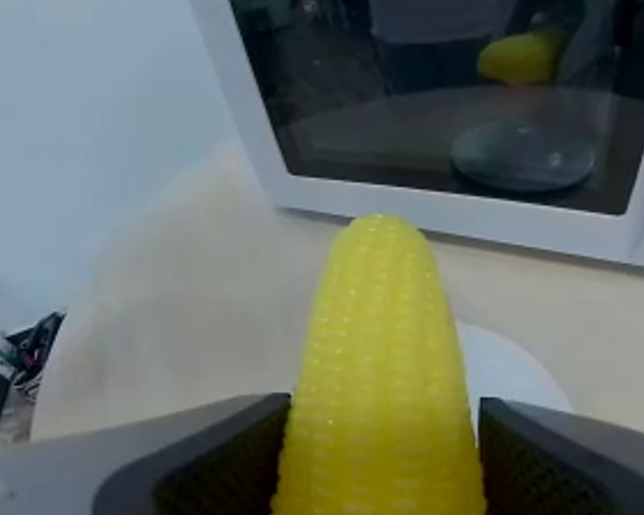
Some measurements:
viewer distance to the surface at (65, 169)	64.0 cm
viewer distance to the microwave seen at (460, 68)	17.2 cm
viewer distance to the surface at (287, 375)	23.3 cm
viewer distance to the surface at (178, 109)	69.5 cm
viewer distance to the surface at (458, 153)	21.2 cm
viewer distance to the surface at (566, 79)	14.1 cm
